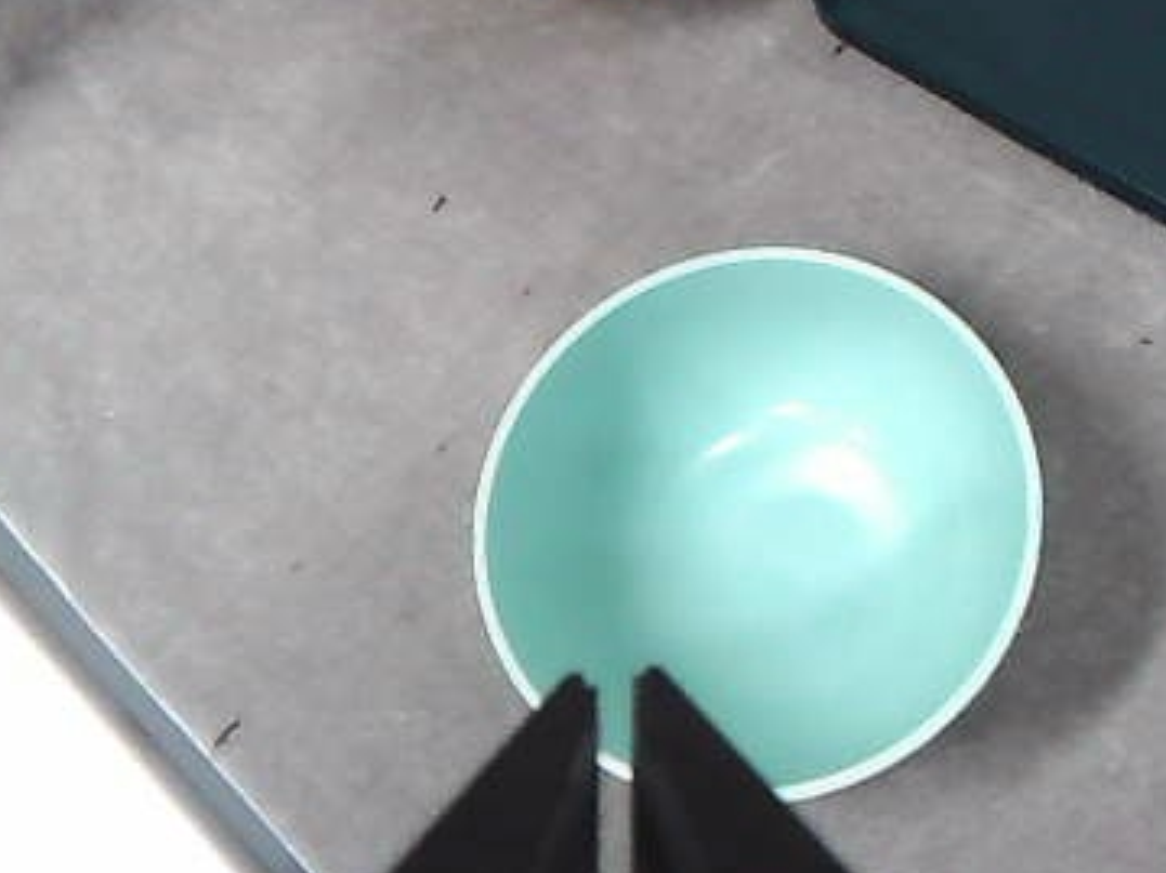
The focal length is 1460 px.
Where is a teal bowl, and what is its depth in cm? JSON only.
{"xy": [764, 488], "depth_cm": 35.8}
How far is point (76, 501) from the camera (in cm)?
42.3
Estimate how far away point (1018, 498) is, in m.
0.295
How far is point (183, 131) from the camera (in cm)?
46.8
